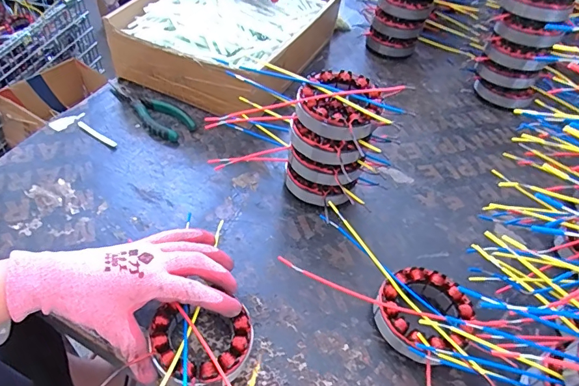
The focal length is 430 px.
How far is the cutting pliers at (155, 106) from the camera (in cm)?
59.7
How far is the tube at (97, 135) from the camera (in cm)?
56.3
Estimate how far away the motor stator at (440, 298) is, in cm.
40.1
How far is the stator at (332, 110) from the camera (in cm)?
44.4
